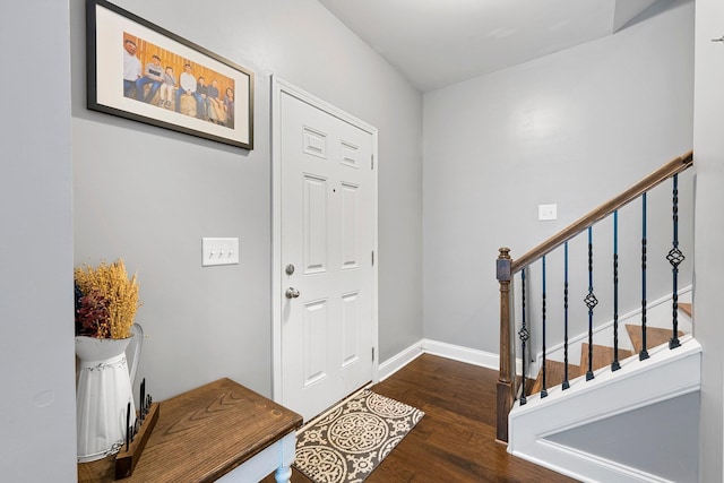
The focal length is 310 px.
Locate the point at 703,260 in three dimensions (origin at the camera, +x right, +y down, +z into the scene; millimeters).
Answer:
(1408, 79, 1267)

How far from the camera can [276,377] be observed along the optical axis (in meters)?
1.69

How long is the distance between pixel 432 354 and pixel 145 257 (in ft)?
8.64

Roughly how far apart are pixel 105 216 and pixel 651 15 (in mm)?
3436

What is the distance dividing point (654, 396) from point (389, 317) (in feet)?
5.49

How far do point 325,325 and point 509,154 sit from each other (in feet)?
6.93

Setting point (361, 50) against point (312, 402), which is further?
point (361, 50)

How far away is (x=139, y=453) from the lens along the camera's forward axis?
0.90m

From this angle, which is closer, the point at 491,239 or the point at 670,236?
the point at 670,236

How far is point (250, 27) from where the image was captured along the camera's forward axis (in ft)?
5.09

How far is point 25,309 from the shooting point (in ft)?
1.63

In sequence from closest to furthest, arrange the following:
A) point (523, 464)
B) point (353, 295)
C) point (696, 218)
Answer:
point (696, 218)
point (523, 464)
point (353, 295)

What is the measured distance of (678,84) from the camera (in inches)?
81.0

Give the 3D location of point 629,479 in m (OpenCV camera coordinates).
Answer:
(1.23, 1.09, 1.41)

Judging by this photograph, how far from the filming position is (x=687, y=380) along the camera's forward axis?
4.26 ft

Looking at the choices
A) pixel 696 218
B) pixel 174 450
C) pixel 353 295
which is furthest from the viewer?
pixel 353 295

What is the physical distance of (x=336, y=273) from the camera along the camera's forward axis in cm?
210

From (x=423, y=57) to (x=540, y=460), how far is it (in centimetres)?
286

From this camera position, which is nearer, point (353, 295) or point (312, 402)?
point (312, 402)

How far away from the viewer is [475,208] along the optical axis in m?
2.84

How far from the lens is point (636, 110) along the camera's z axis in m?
2.20

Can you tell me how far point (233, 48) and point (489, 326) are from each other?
2759mm

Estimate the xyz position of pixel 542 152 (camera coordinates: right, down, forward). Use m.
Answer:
(1.49, -0.74, 2.54)
